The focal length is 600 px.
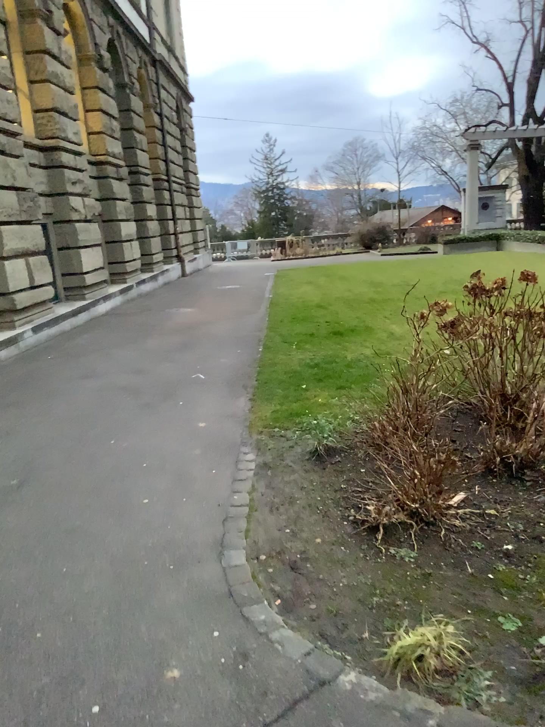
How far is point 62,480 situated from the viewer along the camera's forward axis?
3.93m

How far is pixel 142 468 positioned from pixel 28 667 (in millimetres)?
1864

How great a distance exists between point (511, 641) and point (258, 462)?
2.13 meters

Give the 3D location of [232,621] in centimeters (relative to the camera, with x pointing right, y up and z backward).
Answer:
(-15, -106, -241)

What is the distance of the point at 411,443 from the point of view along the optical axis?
3.33 meters

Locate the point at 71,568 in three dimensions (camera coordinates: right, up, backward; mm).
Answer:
(-959, -1016, -2891)

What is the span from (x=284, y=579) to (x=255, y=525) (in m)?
0.54

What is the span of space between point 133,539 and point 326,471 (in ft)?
4.15

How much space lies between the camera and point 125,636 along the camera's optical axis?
7.76 ft

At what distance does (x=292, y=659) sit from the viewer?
2.18 m

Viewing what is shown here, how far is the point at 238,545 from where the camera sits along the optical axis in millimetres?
3004

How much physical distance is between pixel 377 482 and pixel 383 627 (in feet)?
3.69

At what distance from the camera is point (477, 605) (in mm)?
2381

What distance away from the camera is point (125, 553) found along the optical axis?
298cm

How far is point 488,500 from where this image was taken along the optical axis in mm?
3168

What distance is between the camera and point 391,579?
8.50 feet

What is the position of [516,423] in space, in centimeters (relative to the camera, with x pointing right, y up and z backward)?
(150, -41, -370)
